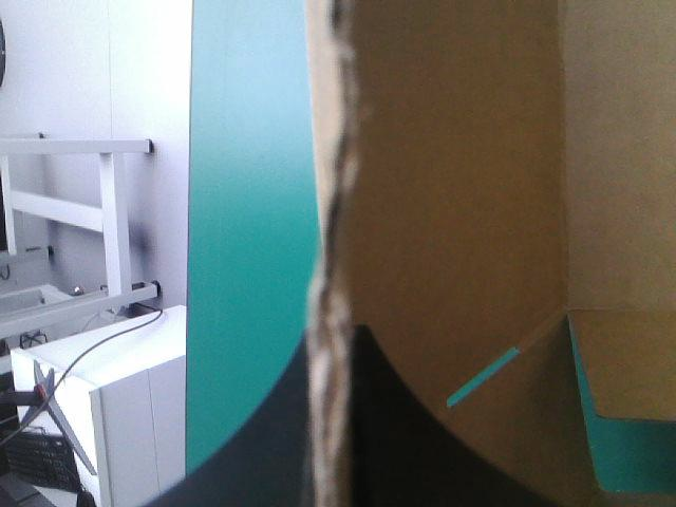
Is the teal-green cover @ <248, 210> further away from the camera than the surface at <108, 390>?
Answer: no
